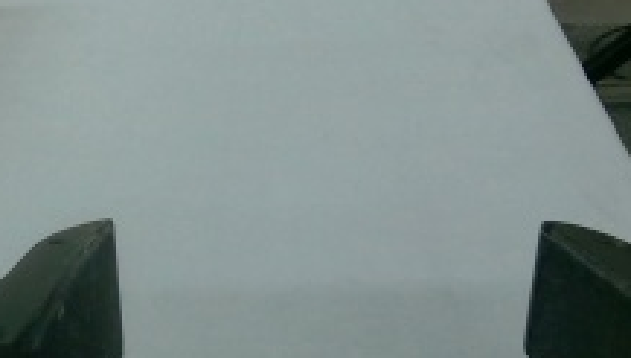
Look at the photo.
How far does point column 434, row 237 lie from the point of view of this shot, in millimeters? Number only. -> 170
Please report the distance between the lens and point column 344, row 205. Answer in millimeters. Number only. -> 182
Work out how far point column 210, row 103 is from the camera's viewpoint. Answer in millimeters. Number only. -> 227
Estimate the camera's range to point column 330, row 71. Answer in millimeters. Number only. -> 236
From this vantage point, how far off is point column 181, row 347, in millimeters? Number only. -> 149
